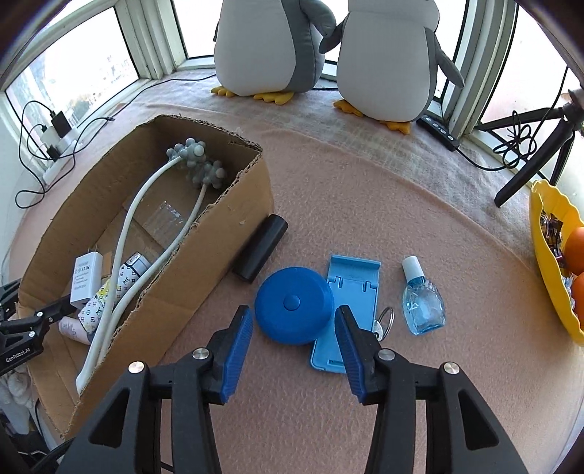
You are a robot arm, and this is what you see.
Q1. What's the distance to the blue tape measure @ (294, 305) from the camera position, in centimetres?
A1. Approximately 12.8 centimetres

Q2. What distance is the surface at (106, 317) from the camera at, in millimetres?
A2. Approximately 115 millimetres

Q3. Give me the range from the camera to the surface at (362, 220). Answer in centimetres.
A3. Approximately 17.6 centimetres

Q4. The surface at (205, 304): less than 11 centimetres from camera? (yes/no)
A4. No

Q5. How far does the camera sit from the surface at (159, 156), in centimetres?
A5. Approximately 20.3 centimetres

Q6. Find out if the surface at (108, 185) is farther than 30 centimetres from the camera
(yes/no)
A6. No

